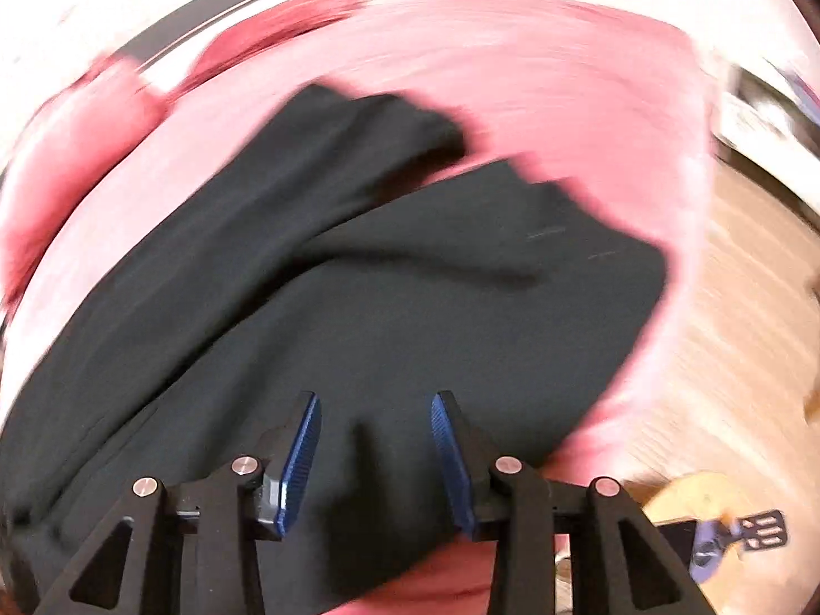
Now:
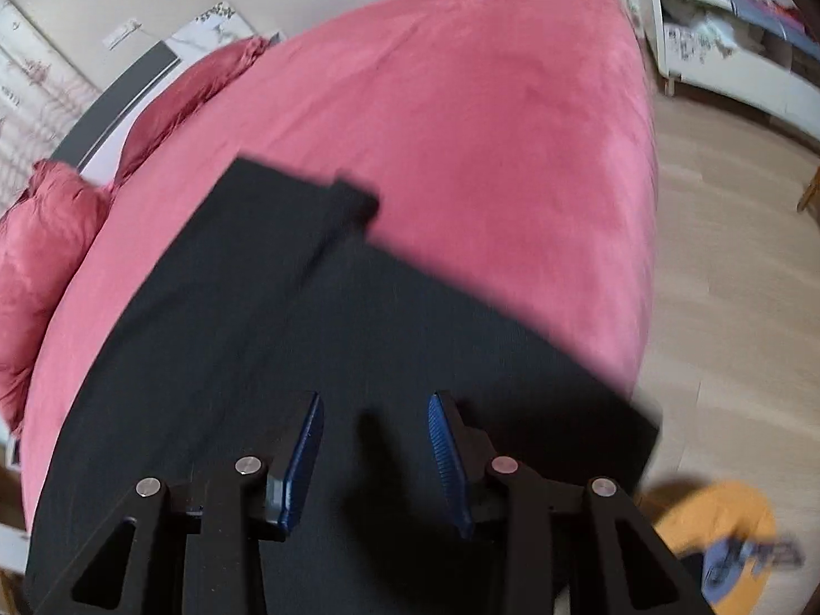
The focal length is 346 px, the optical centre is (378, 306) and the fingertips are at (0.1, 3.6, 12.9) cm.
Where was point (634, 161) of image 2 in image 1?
[704, 186]
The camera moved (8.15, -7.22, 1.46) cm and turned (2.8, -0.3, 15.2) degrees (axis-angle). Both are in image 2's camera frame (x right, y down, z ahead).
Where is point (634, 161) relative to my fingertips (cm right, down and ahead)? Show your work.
Same point in image 1: (704, 186)
Lens distortion: too large to triangulate
Depth by eye ≈ 18.0 cm
Right of the camera ≈ 18.3 cm
Down from the camera ≈ -10.4 cm
From the fingertips = (right, down, depth) - fingertips = (18.3, -10.4, 18.0) - (0.1, 3.6, 12.9) = (18.2, -14.0, 5.1) cm
Between the fingers? no
